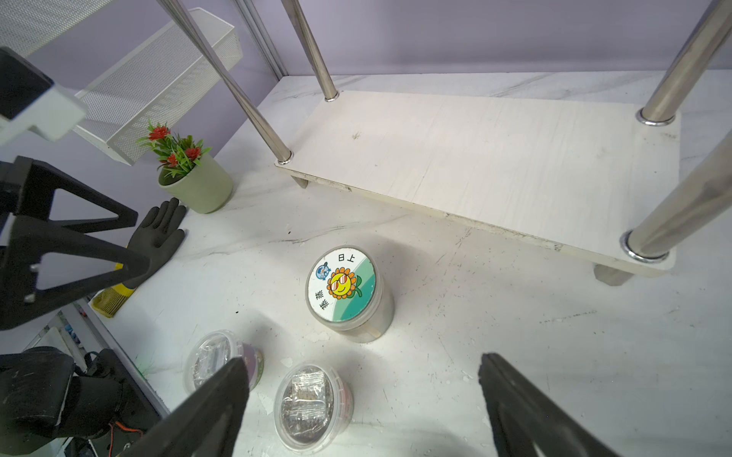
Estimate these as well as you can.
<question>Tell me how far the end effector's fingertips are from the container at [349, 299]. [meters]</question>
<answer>0.165m</answer>
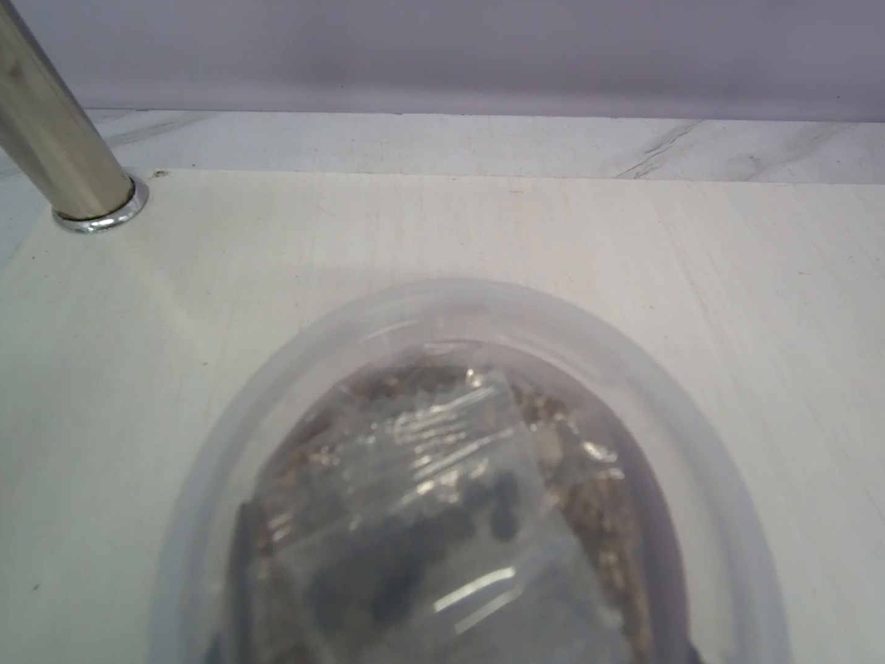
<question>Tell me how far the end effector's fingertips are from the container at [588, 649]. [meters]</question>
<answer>0.043m</answer>
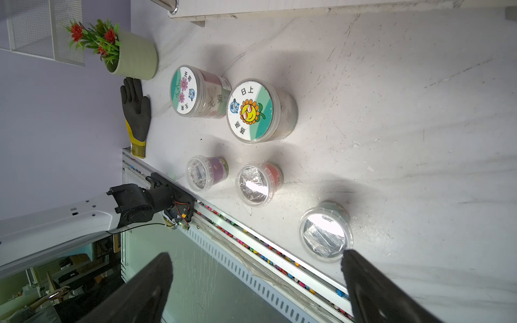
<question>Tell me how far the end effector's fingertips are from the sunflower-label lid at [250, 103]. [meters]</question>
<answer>0.195m</answer>
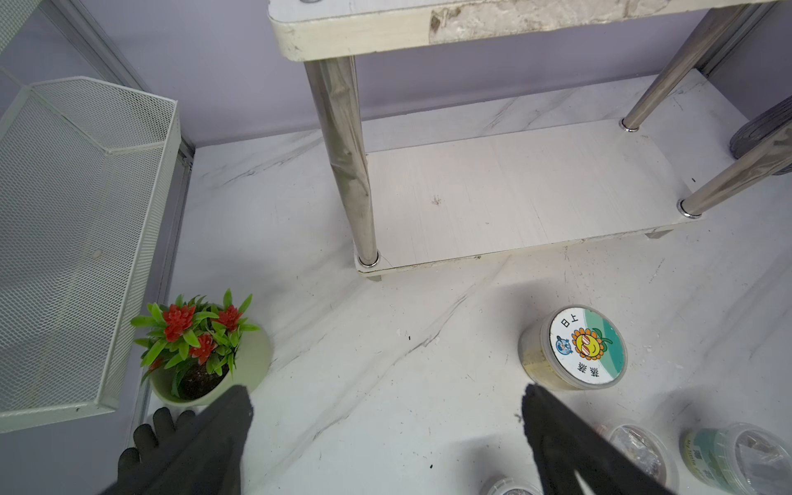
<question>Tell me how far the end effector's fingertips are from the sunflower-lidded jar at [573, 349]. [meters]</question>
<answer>0.291m</answer>
